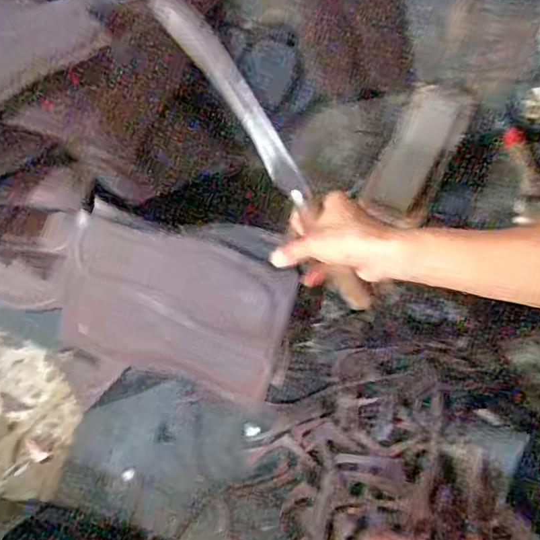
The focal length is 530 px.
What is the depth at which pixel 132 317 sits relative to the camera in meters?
0.611

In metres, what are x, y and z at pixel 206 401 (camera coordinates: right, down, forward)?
(-0.079, 0.164, 0.660)

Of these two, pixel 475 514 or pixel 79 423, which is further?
pixel 79 423

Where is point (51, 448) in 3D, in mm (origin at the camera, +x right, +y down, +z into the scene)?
(-277, 228, 681)

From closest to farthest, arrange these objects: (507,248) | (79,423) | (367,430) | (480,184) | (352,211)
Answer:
(507,248) < (352,211) < (367,430) < (79,423) < (480,184)

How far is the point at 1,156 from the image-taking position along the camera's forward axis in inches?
25.61

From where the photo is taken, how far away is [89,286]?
0.614m

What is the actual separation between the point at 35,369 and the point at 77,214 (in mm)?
235

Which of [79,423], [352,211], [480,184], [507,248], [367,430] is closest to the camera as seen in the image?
[507,248]

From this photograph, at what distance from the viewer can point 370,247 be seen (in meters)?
0.483

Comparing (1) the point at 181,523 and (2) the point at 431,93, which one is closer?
(1) the point at 181,523

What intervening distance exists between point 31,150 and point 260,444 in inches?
17.80

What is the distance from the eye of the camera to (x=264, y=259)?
0.558 m

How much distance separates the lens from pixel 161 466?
645 mm

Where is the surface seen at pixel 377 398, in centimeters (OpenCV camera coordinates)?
(12.9, 15.4, 62.9)

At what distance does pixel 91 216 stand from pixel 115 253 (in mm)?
58

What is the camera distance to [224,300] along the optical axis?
57.8cm

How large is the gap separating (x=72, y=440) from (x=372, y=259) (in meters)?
0.453

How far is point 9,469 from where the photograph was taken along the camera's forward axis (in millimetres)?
669

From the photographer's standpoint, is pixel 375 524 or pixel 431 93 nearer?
pixel 375 524

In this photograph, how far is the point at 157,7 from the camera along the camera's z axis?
0.473m

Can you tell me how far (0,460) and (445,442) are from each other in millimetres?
551

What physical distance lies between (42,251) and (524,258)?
55.2 centimetres
